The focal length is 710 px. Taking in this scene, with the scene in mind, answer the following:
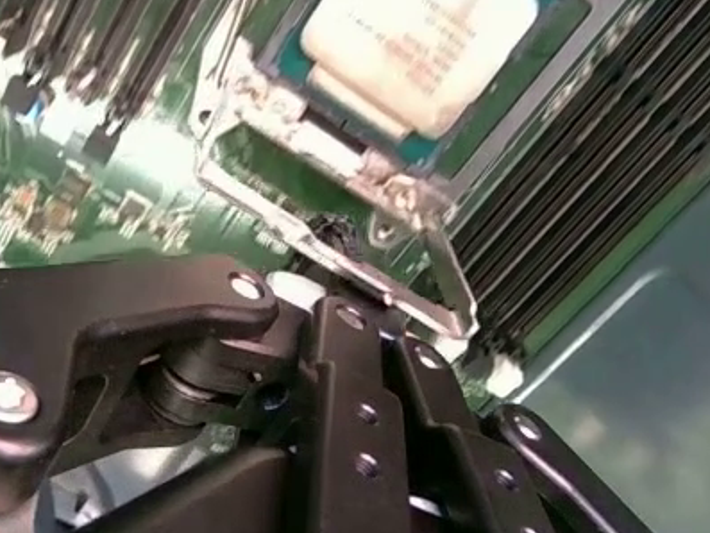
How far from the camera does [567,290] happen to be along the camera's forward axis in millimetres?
210

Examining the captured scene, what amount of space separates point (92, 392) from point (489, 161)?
0.412 ft

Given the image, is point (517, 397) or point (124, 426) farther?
point (517, 397)

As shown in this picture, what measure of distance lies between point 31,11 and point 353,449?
5.23 inches

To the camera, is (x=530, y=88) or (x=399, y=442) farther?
(x=530, y=88)

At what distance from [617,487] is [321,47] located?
4.95 inches

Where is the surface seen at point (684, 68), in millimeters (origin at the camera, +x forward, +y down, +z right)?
(185, -48, 80)

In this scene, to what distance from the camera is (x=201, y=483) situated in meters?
0.08

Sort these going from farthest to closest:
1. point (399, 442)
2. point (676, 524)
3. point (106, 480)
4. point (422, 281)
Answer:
point (106, 480) > point (422, 281) > point (676, 524) > point (399, 442)

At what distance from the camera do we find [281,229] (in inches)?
6.49

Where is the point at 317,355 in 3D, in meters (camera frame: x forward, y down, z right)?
(0.109, 0.014, -0.006)

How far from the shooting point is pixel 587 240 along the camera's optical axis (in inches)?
8.00

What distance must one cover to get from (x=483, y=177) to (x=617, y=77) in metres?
0.04

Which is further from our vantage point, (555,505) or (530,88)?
(530,88)

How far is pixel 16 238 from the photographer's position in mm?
191

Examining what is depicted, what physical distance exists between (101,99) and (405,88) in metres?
0.07

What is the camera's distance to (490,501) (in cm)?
9.0

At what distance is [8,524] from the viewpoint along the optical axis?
69 millimetres

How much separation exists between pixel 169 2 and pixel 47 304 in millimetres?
103

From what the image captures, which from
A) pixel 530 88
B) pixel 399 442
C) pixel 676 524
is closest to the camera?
pixel 399 442

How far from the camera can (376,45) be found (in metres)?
0.17

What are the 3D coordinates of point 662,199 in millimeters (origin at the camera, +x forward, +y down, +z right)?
(200, -18, 82)

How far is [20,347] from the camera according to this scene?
0.252 feet
